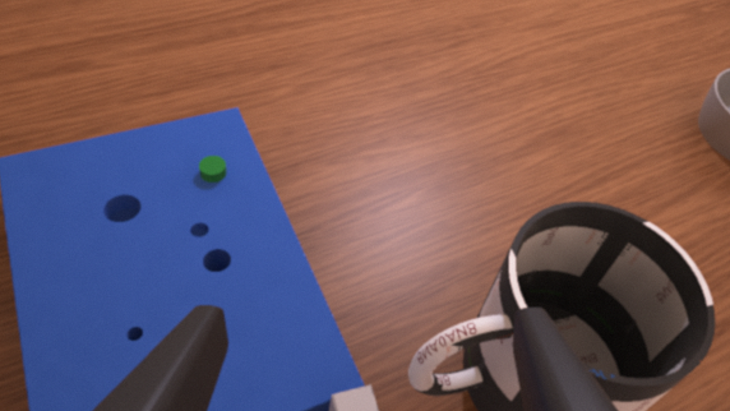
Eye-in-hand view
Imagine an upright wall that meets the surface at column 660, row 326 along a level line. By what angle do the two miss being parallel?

0°

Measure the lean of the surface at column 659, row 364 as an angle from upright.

0°

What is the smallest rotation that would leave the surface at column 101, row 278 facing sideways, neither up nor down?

90°

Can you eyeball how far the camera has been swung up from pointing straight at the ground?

39°

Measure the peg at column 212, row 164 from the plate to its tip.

0.7 cm

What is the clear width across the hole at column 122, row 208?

1.8 cm

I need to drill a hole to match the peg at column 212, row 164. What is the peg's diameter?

1.4 cm

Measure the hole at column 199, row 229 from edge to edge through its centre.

0.9 cm

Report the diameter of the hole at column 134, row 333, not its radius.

0.7 cm

